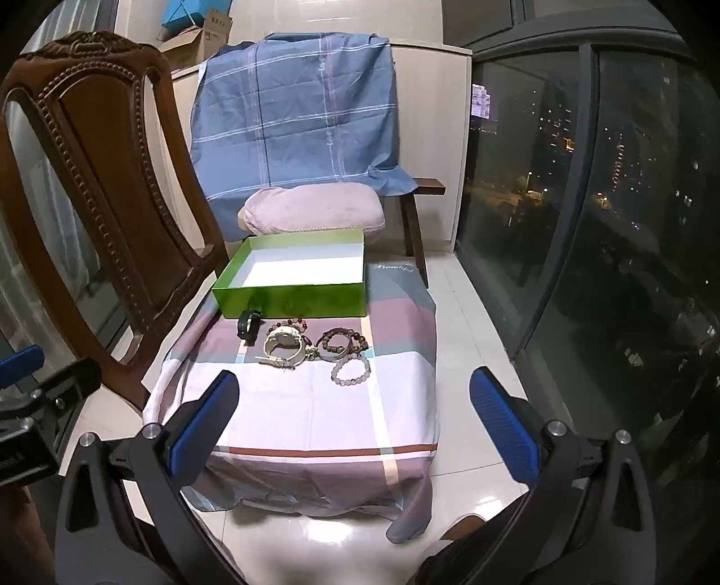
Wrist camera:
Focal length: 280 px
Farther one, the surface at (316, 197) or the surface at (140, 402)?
the surface at (316, 197)
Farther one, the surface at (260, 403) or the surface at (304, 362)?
the surface at (304, 362)
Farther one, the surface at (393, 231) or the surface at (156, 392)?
the surface at (393, 231)
